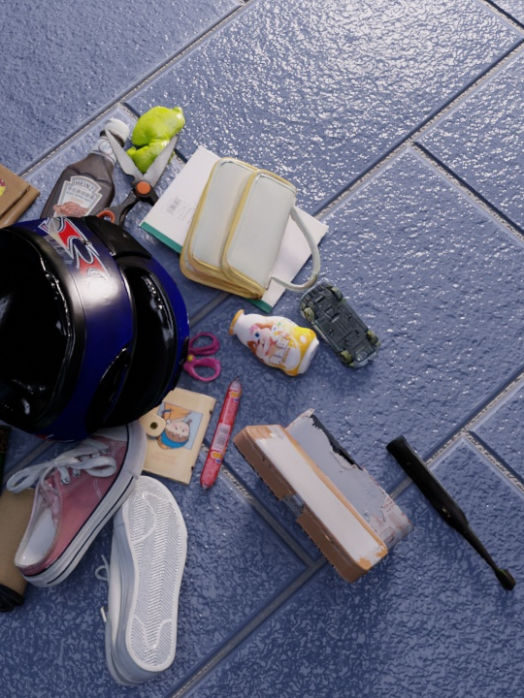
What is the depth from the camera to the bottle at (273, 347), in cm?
111.9
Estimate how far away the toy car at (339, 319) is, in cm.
113.3
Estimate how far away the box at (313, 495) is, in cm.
95.0
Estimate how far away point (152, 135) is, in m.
1.236
